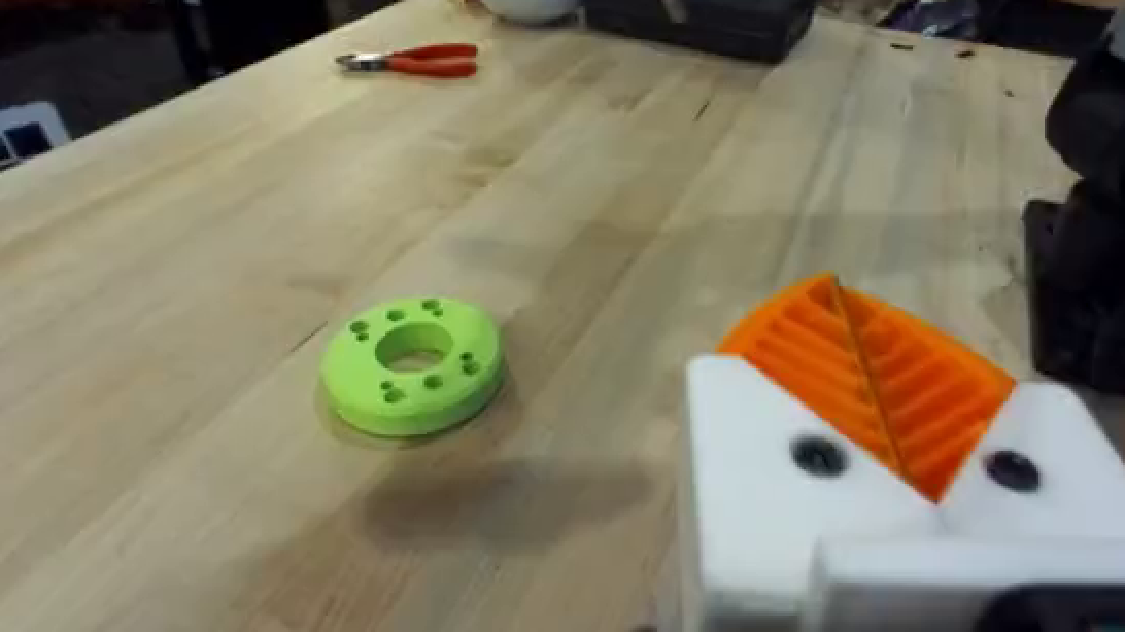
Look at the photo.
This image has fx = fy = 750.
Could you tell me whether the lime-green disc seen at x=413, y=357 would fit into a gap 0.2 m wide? yes
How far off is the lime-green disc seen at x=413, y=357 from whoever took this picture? That's 0.398 m.
